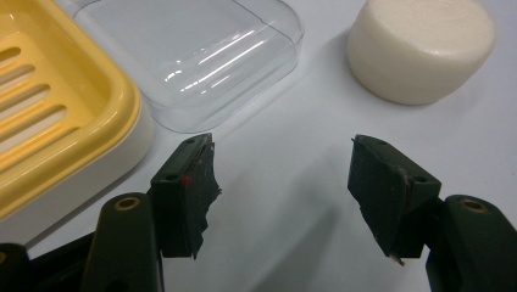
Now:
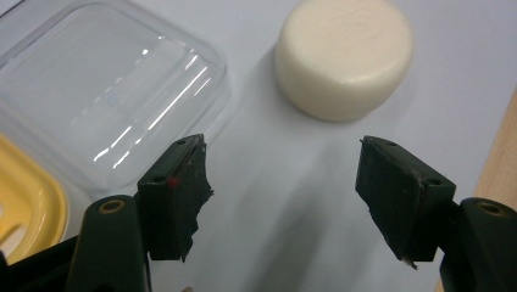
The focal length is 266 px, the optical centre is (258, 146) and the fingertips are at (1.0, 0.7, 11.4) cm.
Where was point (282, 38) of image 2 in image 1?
[365, 8]
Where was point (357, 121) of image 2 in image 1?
[423, 107]
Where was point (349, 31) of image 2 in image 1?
[433, 12]
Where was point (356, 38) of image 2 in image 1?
[440, 19]
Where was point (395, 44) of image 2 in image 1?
[478, 30]
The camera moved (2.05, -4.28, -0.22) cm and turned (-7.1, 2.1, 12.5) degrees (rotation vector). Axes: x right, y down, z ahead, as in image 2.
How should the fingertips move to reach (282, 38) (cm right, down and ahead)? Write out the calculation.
In image 1: (365, 8)
Lens distortion: small
With the camera's turn undone = (365, 8) rotated by (7.1, -2.1, -12.5) degrees = (324, -56)
Disparity in y = -56 - 38 = -94 px
Pixels from centre = -56 - 146 = -202 px
Depth = (focal length · move down - pixels from centre · move ahead) / disparity = (266 · (-4.28) - (-202) · (-0.22)) / (-94) = (-1138.48 - 44.44) / (-94) = -1182.92 / (-94) = 12.6 cm
Right of the camera = (x - centre x) · depth / focal length = (282 - 258) · 12.6 / 266 = 1.1 cm
Down from the camera = (y - centre y) · depth / focal length = (38 - 146) · 12.6 / 266 = -5.1 cm
Offset = (right, down, depth) - fingertips = (1.1, -5.1, 12.6) - (1.0, 0.7, 11.4) = (0.1, -5.8, 1.2) cm
Is that point where the fingertips would close? no
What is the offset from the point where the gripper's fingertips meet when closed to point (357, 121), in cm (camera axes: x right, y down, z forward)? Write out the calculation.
In image 1: (423, 107)
Lens distortion: small
With the camera's turn undone = (423, 107) rotated by (7.1, -2.1, -12.5) degrees = (399, 39)
Disparity in y = 39 - 121 = -82 px
Pixels from centre = 39 - 146 = -107 px
Depth = (focal length · move down - pixels from centre · move ahead) / disparity = (266 · (-4.28) - (-107) · (-0.22)) / (-82) = (-1138.48 - 23.54) / (-82) = -1162.02 / (-82) = 14.2 cm
Right of the camera = (x - centre x) · depth / focal length = (357 - 258) · 14.2 / 266 = 5.3 cm
Down from the camera = (y - centre y) · depth / focal length = (121 - 146) · 14.2 / 266 = -1.3 cm
Offset = (right, down, depth) - fingertips = (5.3, -1.3, 14.2) - (1.0, 0.7, 11.4) = (4.3, -2.0, 2.8) cm
Is that point where the fingertips would close? no
